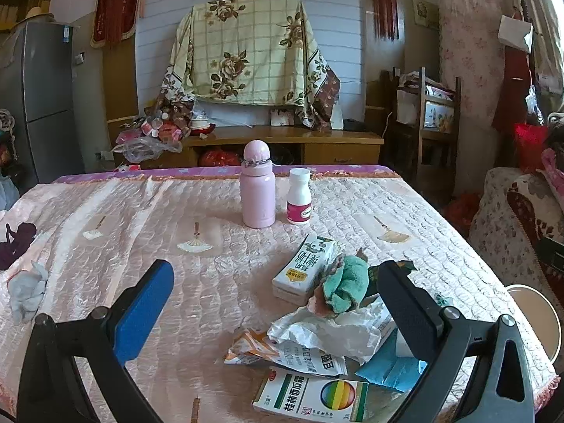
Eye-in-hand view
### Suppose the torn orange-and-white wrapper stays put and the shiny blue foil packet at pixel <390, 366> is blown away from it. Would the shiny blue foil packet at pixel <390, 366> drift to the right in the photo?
yes

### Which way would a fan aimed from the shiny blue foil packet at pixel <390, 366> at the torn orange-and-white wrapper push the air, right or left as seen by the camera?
left

